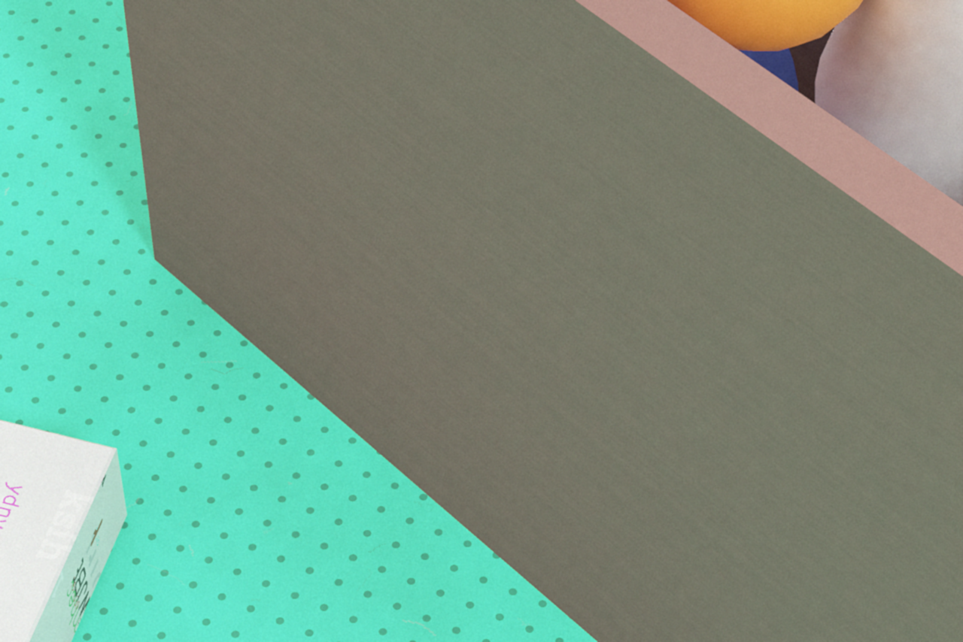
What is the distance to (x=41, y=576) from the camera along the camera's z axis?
2.039ft

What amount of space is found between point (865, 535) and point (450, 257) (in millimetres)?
129

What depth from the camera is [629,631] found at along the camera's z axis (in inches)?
25.01

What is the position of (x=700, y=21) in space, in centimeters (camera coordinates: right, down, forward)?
(5.0, -6.9, 56.1)

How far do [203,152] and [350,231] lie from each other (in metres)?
0.062

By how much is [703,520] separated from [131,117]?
0.908 feet

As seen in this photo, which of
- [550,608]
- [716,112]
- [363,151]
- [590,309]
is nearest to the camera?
[716,112]

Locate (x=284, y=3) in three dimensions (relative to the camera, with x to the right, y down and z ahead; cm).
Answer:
(-4.7, -7.6, 58.2)

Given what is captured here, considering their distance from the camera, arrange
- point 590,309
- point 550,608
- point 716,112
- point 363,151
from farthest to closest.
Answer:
point 550,608, point 363,151, point 590,309, point 716,112

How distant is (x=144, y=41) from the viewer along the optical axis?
25.64 inches

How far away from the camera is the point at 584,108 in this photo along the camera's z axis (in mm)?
511

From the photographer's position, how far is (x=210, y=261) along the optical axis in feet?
2.300

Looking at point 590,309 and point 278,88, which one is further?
point 278,88

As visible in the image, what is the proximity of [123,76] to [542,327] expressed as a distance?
25.1 cm

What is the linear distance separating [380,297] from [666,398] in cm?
10.7

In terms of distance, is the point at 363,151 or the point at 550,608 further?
the point at 550,608

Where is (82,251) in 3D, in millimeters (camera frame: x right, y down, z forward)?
(-120, -21, 732)

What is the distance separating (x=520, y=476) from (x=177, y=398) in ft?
0.395

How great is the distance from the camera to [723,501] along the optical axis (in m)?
0.561

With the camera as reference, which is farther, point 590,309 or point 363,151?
point 363,151

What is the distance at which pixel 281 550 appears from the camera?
0.668 m

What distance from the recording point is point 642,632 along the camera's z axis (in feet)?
2.066

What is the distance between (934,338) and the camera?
1.530ft
